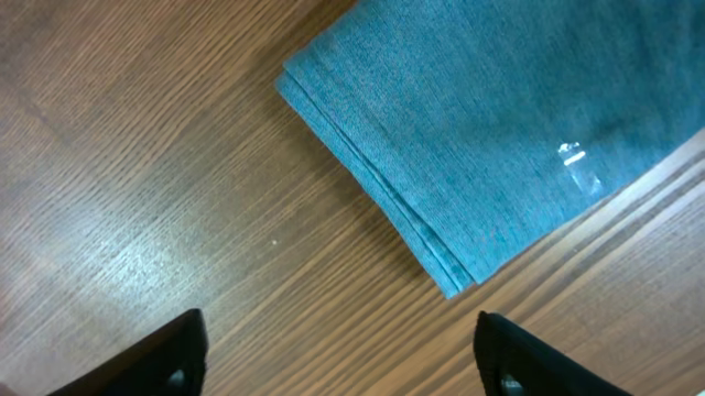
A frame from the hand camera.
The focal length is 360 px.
Work out how much the end effector should move sideways and vertically to point at the blue denim at (496, 108). Use millimetres. Move 79 millimeters right and 34 millimeters up to align with the blue denim at (496, 108).
What's the remaining forward stroke to the blue denim at (496, 108) (millimetres)? The blue denim at (496, 108) is 125 millimeters ahead.
